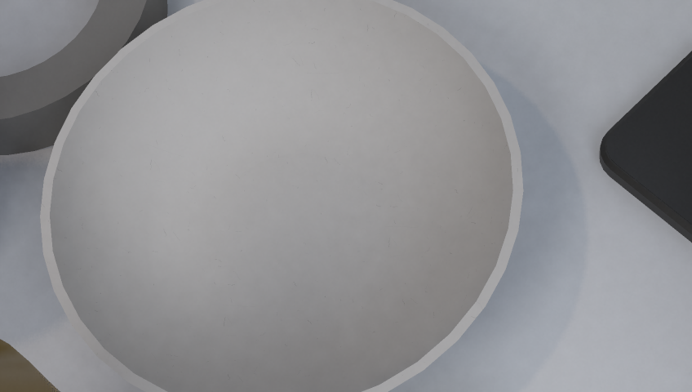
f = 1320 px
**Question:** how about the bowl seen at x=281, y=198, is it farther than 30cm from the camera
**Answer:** yes

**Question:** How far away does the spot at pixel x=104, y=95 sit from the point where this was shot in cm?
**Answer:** ~42.3cm

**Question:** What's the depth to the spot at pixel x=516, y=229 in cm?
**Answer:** ~38.3cm

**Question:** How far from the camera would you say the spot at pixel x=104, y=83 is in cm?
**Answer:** ~42.2cm

